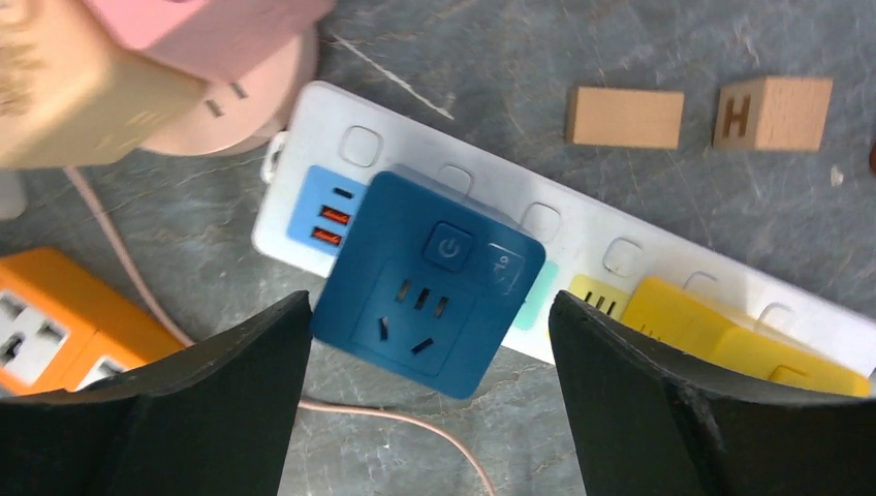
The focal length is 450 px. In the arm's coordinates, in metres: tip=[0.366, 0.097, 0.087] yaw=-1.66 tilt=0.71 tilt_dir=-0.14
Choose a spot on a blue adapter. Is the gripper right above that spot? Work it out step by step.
Blue adapter: pixel (436, 269)
Where the gripper would land: (431, 299)
Gap right in the image ≈ 0.001 m
Gap up in the image ≈ 0.012 m
Image right, in the arm's axes = (cos(yaw), sin(yaw)) = (cos(-1.66), sin(-1.66)) = (-0.089, -0.996)
Image up, in the arm's axes = (-sin(yaw), cos(yaw)) = (0.996, -0.089)
Move = gap right · image right + gap up · image up = 0.001 · (-0.089, -0.996) + 0.012 · (0.996, -0.089) = (0.012, -0.002) m
New position = tip + move = (0.366, 0.097) + (0.012, -0.002) = (0.378, 0.095) m
Distance to move = √(0.012² + (-0.002)²) = 0.012 m
Lined up (within 0.02 m)? 0.012 < 0.02, so yes
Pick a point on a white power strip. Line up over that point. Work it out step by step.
White power strip: pixel (351, 136)
Where the gripper would land: (431, 299)
Gap right in the image ≈ -0.031 m
Gap up in the image ≈ 0.056 m
Image right, in the arm's axes = (cos(yaw), sin(yaw)) = (cos(-1.66), sin(-1.66)) = (-0.089, -0.996)
Image up, in the arm's axes = (-sin(yaw), cos(yaw)) = (0.996, -0.089)
Move = gap right · image right + gap up · image up = -0.031 · (-0.089, -0.996) + 0.056 · (0.996, -0.089) = (0.059, 0.026) m
New position = tip + move = (0.366, 0.097) + (0.059, 0.026) = (0.425, 0.123) m
Distance to move = √(0.059² + 0.026²) = 0.064 m
Lined up before moving (within 0.02 m)? 0.064 ≥ 0.02, so no
